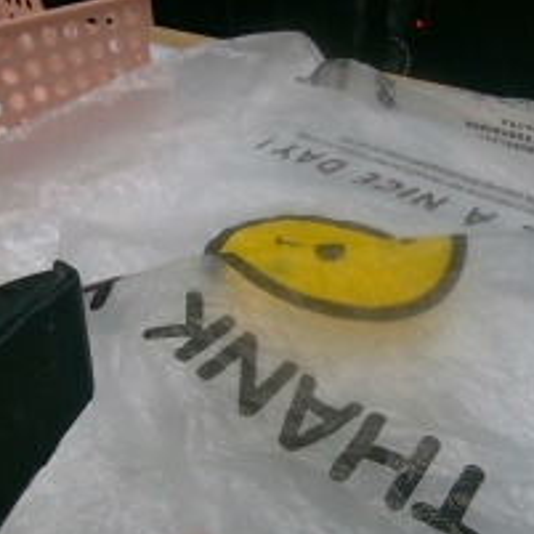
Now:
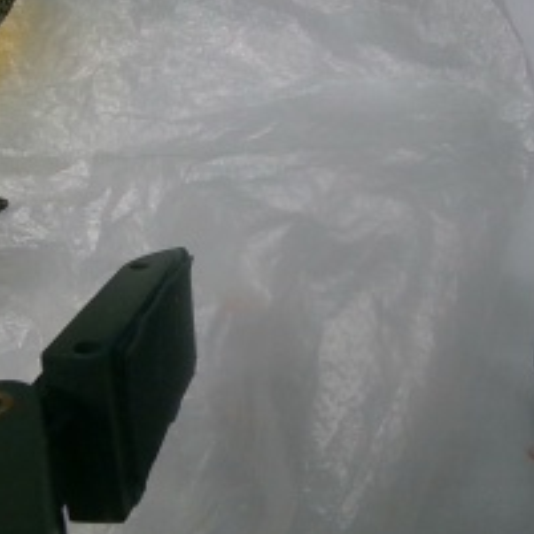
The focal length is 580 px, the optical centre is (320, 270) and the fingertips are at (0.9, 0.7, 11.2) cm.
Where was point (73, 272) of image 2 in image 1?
out of view
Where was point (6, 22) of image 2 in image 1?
[448, 299]
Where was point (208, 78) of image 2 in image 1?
out of view
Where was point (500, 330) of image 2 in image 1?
out of view
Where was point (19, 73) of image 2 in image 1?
[465, 348]
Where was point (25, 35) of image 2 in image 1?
[465, 316]
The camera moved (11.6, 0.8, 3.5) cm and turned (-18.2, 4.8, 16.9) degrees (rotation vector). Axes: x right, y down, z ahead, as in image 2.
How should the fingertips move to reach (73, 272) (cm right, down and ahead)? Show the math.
In image 1: out of view, so can't triangulate
Estimated depth ≈ 11.6 cm
Right of the camera = (x - centre x) * depth / focal length = (73 - 320) * 11.6 / 580 = -4.9 cm
Down from the camera = (y - centre y) * depth / focal length = (272 - 270) * 11.6 / 580 = 0.0 cm
Offset = (right, down, depth) - fingertips = (-4.9, 0.0, 11.6) - (0.9, 0.7, 11.2) = (-5.8, -0.7, 0.4) cm
Between the fingers? no
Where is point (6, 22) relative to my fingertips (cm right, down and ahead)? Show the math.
In image 1: (448, 299)
Lens distortion: small
With the camera's turn undone = (448, 299) rotated by (18.2, -4.8, -16.9) degrees = (378, 81)
Parallax in x = 378 - 6 = 372 px
Pixels from centre = 378 - 320 = 58 px
Depth = (focal length * move right - pixels from centre * move ahead) / parallax = (580 * 11.6 - 58 * 3.5) / 372 = (6728 - 203) / 372 = 6525 / 372 = 17.5 cm
Right of the camera = (x - centre x) * depth / focal length = (6 - 320) * 17.5 / 580 = -9.5 cm
Down from the camera = (y - centre y) * depth / focal length = (22 - 270) * 17.5 / 580 = -7.5 cm
Offset = (right, down, depth) - fingertips = (-9.5, -7.5, 17.5) - (0.9, 0.7, 11.2) = (-10.4, -8.2, 6.3) cm
Between the fingers? no
